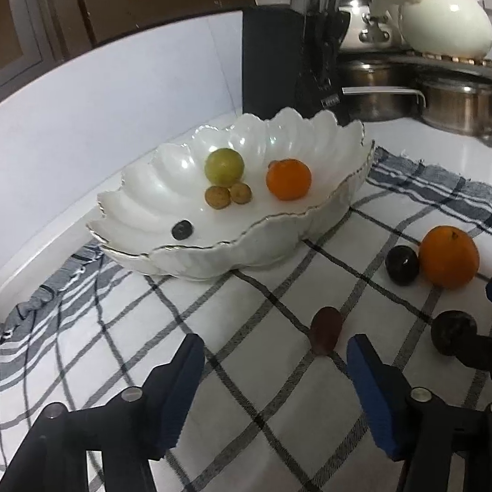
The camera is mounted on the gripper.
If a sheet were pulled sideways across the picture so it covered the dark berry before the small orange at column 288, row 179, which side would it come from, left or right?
left

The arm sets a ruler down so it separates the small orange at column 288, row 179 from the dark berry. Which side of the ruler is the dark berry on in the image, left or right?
left

